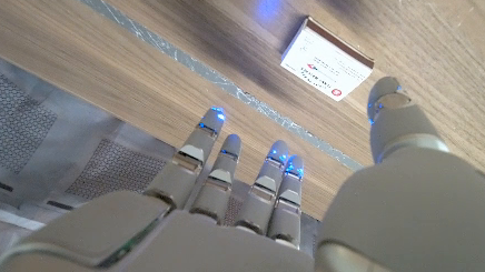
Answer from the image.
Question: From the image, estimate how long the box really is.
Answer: 0.053 meters

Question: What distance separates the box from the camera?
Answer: 0.165 meters

